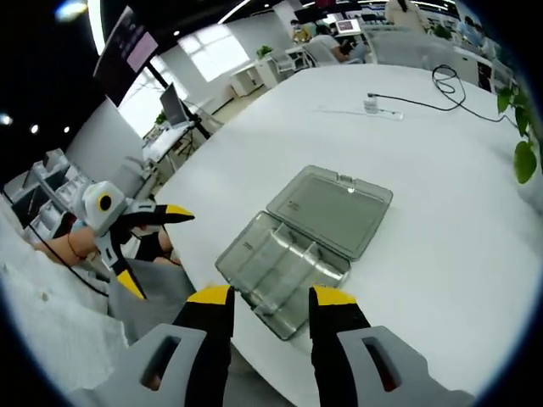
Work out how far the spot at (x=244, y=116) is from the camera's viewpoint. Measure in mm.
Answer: Roughly 744 mm.
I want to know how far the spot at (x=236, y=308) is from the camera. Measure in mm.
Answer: Roughly 248 mm from the viewpoint.
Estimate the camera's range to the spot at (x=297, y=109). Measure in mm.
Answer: The depth is 556 mm.
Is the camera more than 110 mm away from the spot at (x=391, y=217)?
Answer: yes
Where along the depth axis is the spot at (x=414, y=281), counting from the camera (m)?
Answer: 0.160 m.
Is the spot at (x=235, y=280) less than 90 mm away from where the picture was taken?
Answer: no
